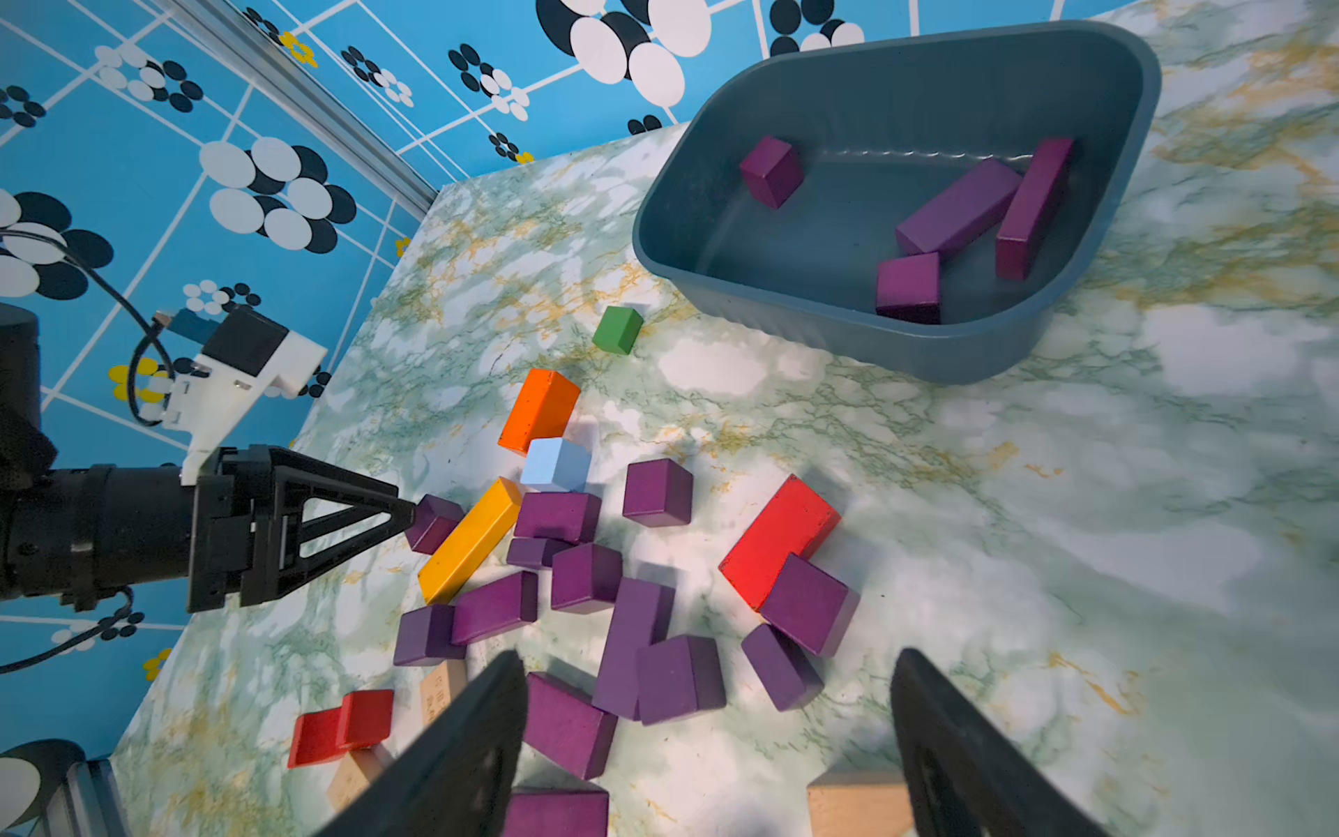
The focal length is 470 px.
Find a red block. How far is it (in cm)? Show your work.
Position in the image: (797, 518)
Endpoints: (737, 591), (817, 494)
Size in pixels = √((817 - 737)² + (591 - 494)²) = 126 px
Real size ≈ 5.9 cm
Depth = focal length × real size / size in pixels = 470 × 5.9 / 126 = 22.0 cm
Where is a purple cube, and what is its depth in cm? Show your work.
Position in the image: (657, 495)
Endpoints: (625, 491), (692, 494)
Size in pixels = √((692 - 625)² + (494 - 491)²) = 67 px
Real size ≈ 3.9 cm
Depth = focal length × real size / size in pixels = 470 × 3.9 / 67 = 27.4 cm
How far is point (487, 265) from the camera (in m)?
0.51
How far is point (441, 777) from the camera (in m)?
0.07
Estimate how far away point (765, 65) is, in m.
0.31
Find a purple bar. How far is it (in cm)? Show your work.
Position in the image: (964, 210)
Endpoints: (944, 190), (978, 235)
Size in pixels = √((978 - 944)² + (235 - 190)²) = 56 px
Real size ≈ 3.1 cm
Depth = focal length × real size / size in pixels = 470 × 3.1 / 56 = 26.0 cm
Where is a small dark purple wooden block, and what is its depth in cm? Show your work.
Position in the image: (499, 605)
Endpoints: (486, 585), (503, 632)
Size in pixels = √((503 - 486)² + (632 - 585)²) = 50 px
Real size ≈ 3.1 cm
Depth = focal length × real size / size in pixels = 470 × 3.1 / 50 = 29.1 cm
